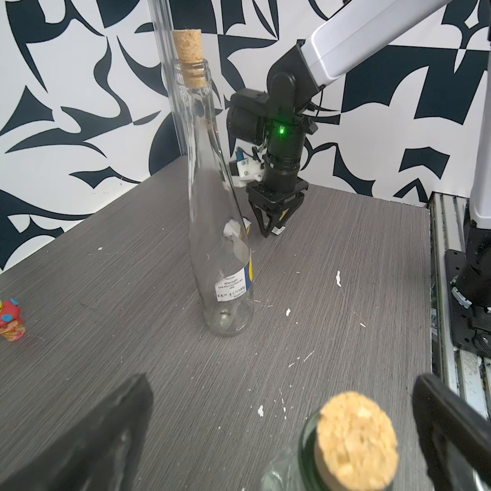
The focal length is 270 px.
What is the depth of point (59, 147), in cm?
55.2
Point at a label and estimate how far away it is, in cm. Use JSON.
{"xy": [233, 286], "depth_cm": 33.6}
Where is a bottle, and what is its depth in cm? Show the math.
Location: (216, 212)
Edge pixels: (184, 30), (233, 335)
Span in the image = √((233 - 184)² + (335 - 30)²) = 309 px
Physical span ≈ 33.4 cm
Distance from the camera = focal length × physical span / span in the image = 270 × 33.4 / 309 = 29.2 cm
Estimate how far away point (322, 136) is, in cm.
71.5
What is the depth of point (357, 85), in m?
0.619
